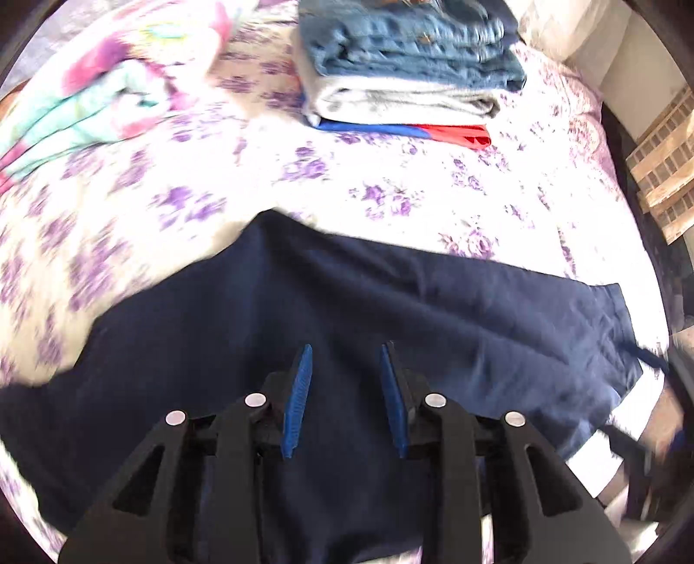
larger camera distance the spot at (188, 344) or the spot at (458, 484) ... the spot at (188, 344)
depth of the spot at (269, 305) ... 5.9 inches
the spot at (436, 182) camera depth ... 8.9 inches
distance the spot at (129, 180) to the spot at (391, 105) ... 9.6 inches
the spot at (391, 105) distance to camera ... 8.3 inches
